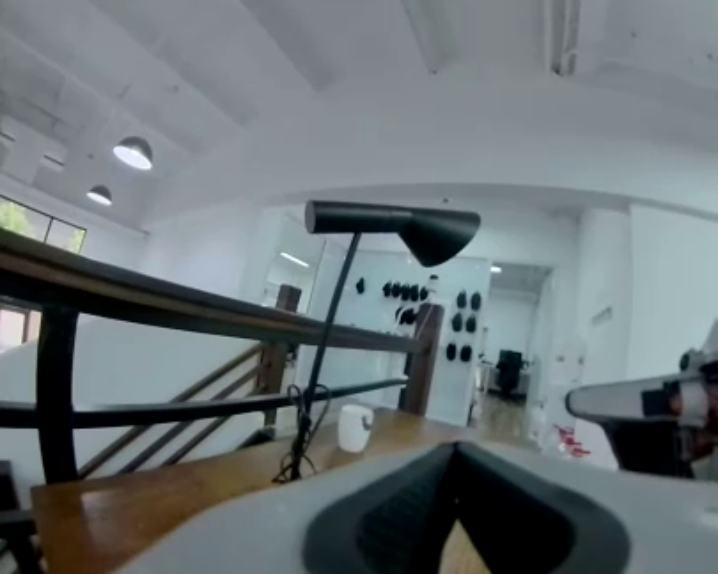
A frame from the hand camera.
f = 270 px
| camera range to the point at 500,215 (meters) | 3.60 |
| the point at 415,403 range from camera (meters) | 1.58 |
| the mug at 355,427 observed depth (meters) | 0.58 |
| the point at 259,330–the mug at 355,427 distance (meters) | 0.31 |
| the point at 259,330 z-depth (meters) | 0.64 |
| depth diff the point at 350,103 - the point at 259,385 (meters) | 0.47 |
